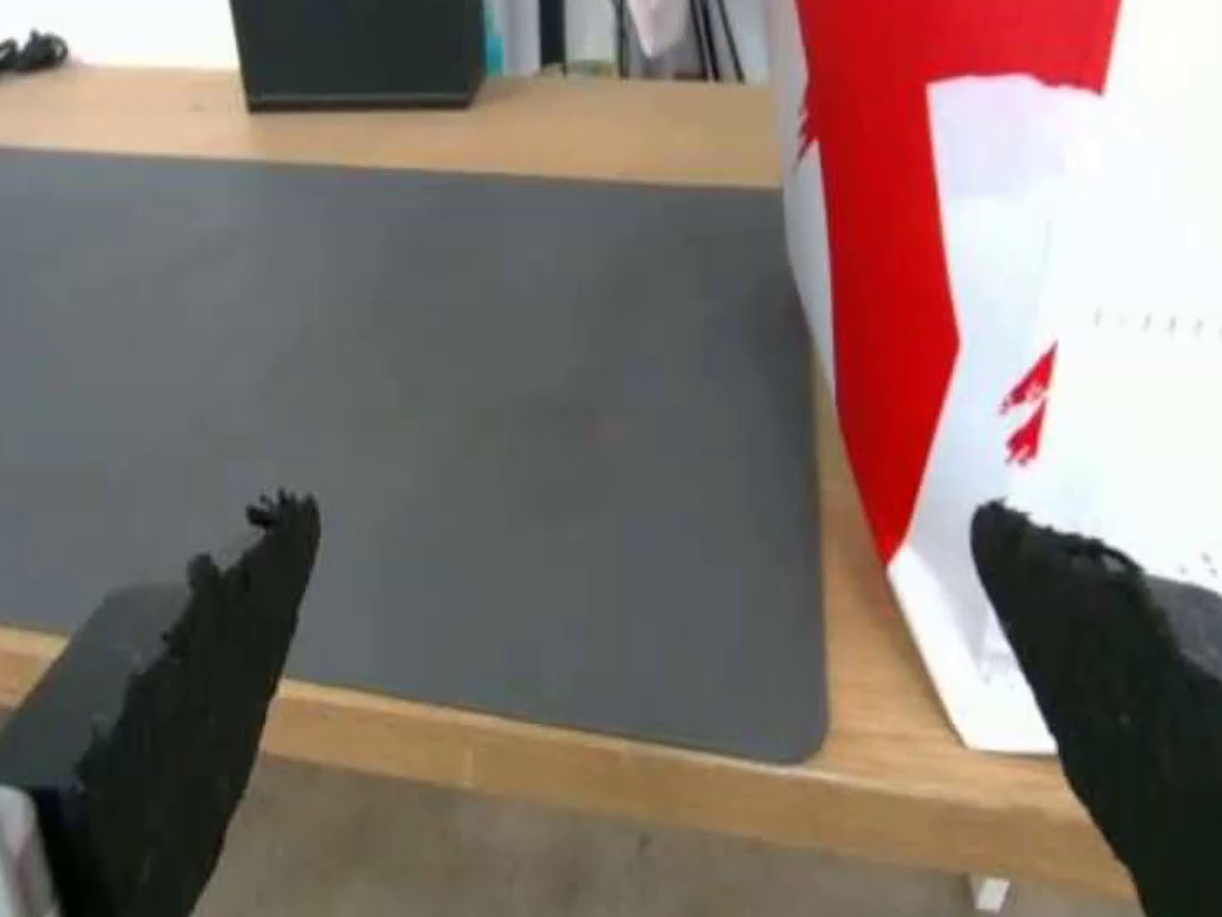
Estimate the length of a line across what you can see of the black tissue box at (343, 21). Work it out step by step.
Real size ≈ 21.8 cm
Edges: (232, 23), (482, 19)
Apparent size = √((482 − 232)² + (23 − 19)²) = 250 px
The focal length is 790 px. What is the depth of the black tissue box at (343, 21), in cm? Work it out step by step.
Depth = focal length × real size ÷ apparent size = 790 × 21.8 ÷ 250 = 68.9 cm
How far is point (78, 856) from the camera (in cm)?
7.5
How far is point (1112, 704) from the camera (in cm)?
9.8
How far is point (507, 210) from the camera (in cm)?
54.1
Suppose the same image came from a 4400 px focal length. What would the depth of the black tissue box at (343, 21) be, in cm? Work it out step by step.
Depth = focal length × real size ÷ apparent size = 4400 × 21.8 ÷ 250 = 383.7 cm
